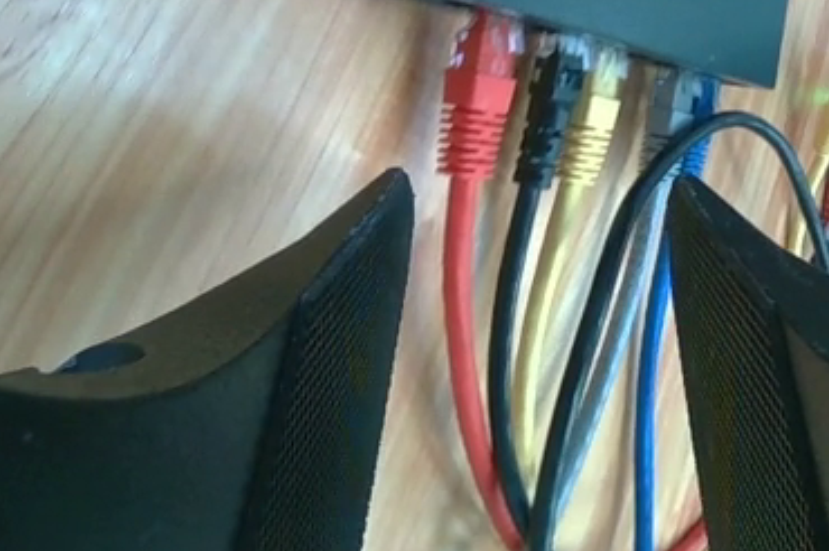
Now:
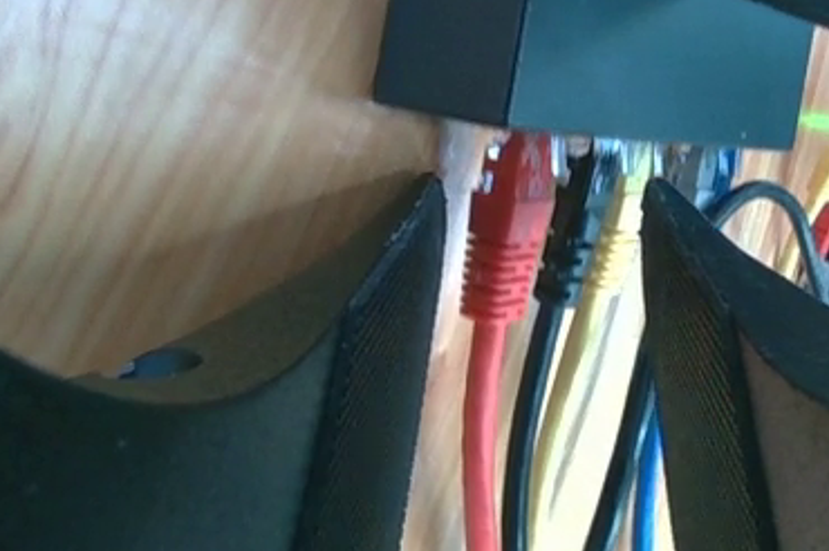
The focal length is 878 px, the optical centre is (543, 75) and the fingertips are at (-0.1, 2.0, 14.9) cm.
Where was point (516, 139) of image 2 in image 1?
[479, 24]
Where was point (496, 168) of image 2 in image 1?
[464, 49]
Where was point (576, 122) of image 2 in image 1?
[529, 4]
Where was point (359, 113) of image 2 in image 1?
out of view
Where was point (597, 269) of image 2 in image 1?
[570, 161]
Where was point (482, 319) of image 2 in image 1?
[455, 174]
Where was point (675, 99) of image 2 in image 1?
[638, 10]
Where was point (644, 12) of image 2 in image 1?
out of view
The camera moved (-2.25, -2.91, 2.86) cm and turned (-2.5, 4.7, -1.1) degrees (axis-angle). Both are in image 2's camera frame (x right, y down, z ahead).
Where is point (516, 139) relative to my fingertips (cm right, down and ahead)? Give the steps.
In image 1: (479, 24)
Lens distortion: small
With the camera's turn undone = (479, 24) rotated by (2.5, -4.7, 1.1) degrees = (407, -17)
Shift in y = -17 − 139 = -156 px
Pixels from centre = -17 − 75 = -92 px
Depth = (focal length × move down − pixels from centre × move ahead) ÷ shift = (878 × (-2.91) − (-92) × 2.86) ÷ (-156) = (-2554.98 − (-263.12)) ÷ (-156) = -2291.86 ÷ (-156) = 14.7 cm
Right of the camera = (x − centre x) × depth ÷ focal length = (516 − 543) × 14.7 ÷ 878 = -0.5 cm
Down from the camera = (y − centre y) × depth ÷ focal length = (139 − 75) × 14.7 ÷ 878 = 1.1 cm
Offset = (right, down, depth) − fingertips = (-0.5, 1.1, 14.7) − (-0.1, 2.0, 14.9) = (-0.4, -0.9, -0.2) cm
Would the fingertips close on that exact spot? maybe
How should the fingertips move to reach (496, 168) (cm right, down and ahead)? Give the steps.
In image 1: (464, 49)
Lens distortion: small
With the camera's turn undone = (464, 49) rotated by (2.5, -4.7, 1.1) degrees = (391, 8)
Shift in y = 8 − 168 = -160 px
Pixels from centre = 8 − 75 = -67 px
Depth = (focal length × move down − pixels from centre × move ahead) ÷ shift = (878 × (-2.91) − (-67) × 2.86) ÷ (-160) = (-2554.98 − (-191.62)) ÷ (-160) = -2363.36 ÷ (-160) = 14.8 cm
Right of the camera = (x − centre x) × depth ÷ focal length = (496 − 543) × 14.8 ÷ 878 = -0.8 cm
Down from the camera = (y − centre y) × depth ÷ focal length = (168 − 75) × 14.8 ÷ 878 = 1.6 cm
Offset = (right, down, depth) − fingertips = (-0.8, 1.6, 14.8) − (-0.1, 2.0, 14.9) = (-0.7, -0.4, -0.1) cm
Would the fingertips close on that exact spot? yes
